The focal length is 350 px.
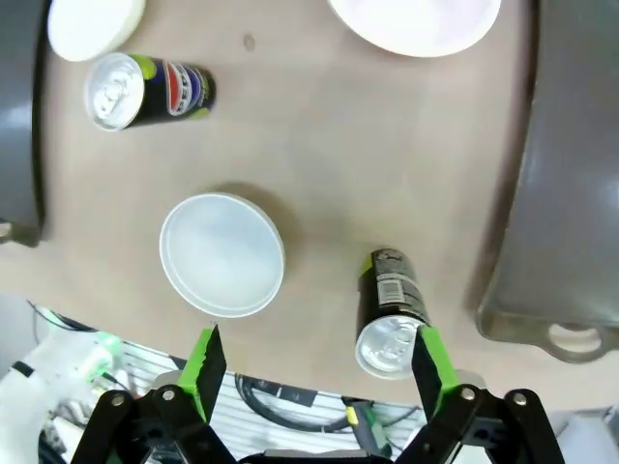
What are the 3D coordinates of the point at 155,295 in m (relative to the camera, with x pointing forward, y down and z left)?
(0.368, 0.063, 0.181)

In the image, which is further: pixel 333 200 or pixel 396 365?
pixel 333 200

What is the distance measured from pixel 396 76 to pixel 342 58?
0.045 meters

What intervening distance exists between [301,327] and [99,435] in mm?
288

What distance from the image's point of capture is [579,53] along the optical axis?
214 millimetres

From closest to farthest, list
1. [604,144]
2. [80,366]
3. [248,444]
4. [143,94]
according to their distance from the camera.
[143,94]
[604,144]
[80,366]
[248,444]

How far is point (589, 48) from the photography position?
8.26 inches

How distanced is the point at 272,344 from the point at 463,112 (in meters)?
0.296

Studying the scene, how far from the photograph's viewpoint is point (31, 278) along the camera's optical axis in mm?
406

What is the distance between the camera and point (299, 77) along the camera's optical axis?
0.269m

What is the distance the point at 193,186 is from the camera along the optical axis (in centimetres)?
31.5

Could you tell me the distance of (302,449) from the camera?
0.648m

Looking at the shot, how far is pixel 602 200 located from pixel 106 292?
0.558 m

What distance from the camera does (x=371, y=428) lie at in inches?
20.92

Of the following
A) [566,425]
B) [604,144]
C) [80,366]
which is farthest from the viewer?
[566,425]

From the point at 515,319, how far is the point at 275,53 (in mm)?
337

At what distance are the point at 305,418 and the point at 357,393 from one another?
28.6cm

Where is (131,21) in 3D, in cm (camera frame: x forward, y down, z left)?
(24.2, -19.6, 16.5)

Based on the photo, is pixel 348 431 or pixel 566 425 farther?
pixel 566 425

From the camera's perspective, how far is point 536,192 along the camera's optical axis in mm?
267

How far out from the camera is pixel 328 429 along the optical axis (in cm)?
59.5

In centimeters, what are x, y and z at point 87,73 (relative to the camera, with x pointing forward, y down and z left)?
(28.8, -17.6, 24.0)

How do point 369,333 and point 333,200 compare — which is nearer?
point 369,333
